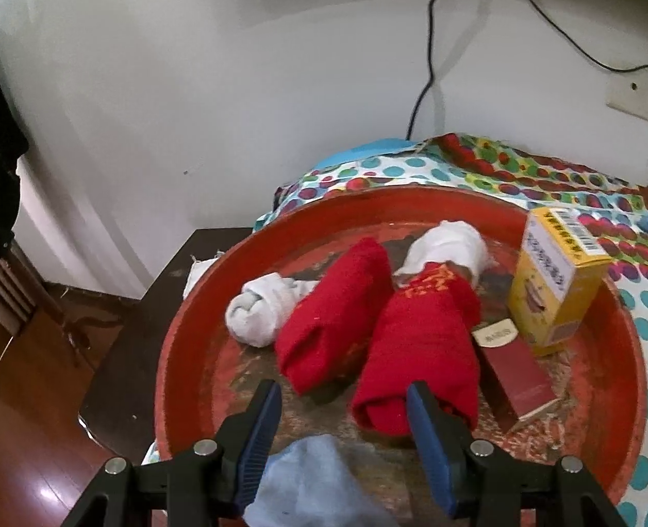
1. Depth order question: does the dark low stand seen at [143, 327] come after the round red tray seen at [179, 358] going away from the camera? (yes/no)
Yes.
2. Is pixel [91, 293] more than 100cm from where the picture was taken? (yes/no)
Yes.
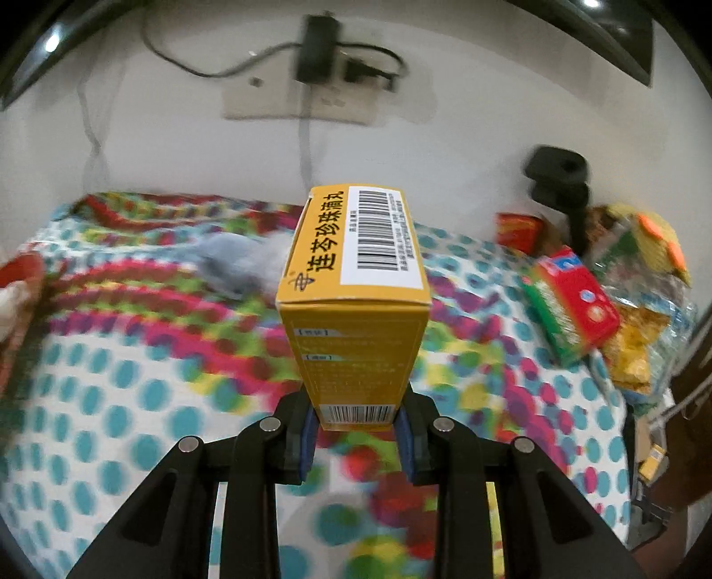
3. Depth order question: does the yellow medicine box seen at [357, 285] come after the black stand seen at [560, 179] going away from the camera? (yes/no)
No.
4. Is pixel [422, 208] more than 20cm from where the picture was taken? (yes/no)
Yes.
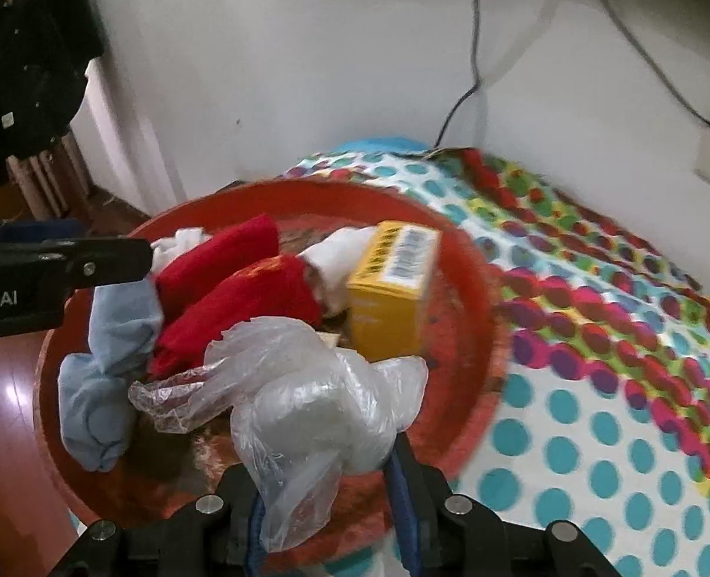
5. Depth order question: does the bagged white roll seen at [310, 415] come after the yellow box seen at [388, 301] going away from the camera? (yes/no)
No.
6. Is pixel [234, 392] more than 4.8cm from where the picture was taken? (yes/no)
Yes.
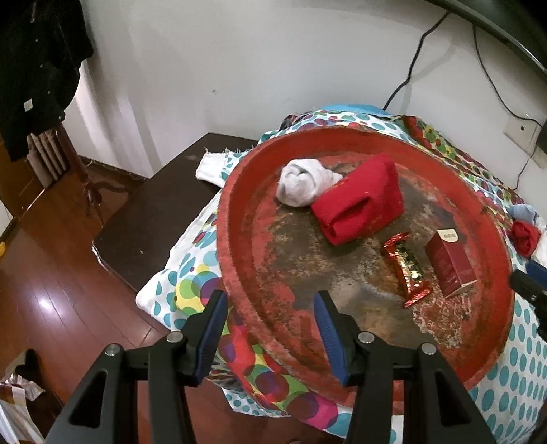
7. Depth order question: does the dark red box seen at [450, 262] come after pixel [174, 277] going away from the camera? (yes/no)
No.
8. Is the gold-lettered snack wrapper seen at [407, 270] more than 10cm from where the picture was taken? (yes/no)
Yes.
